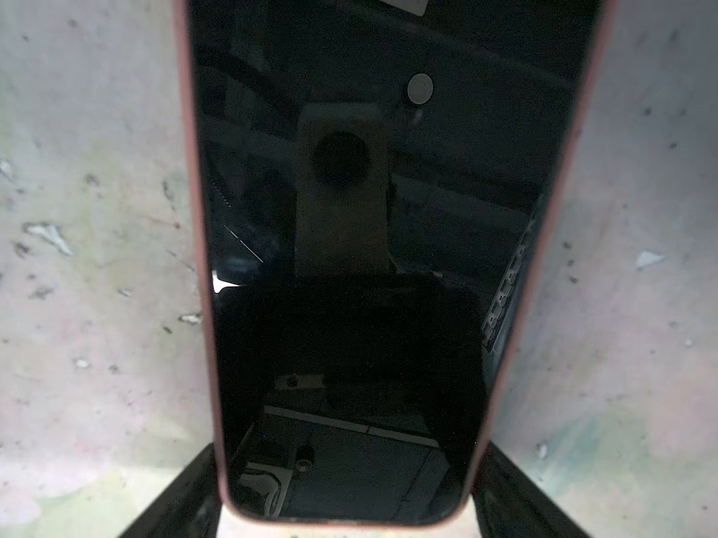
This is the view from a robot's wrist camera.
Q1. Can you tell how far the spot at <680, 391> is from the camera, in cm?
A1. 9.8 centimeters, roughly.

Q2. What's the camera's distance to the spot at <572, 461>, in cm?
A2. Roughly 10.4 centimeters.

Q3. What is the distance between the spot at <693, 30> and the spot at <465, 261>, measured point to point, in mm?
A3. Estimated: 62 millimeters.

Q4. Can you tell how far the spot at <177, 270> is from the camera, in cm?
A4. That's 7.4 centimeters.

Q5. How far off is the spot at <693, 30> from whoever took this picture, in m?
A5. Close to 0.069 meters.

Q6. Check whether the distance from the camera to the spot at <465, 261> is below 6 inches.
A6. Yep

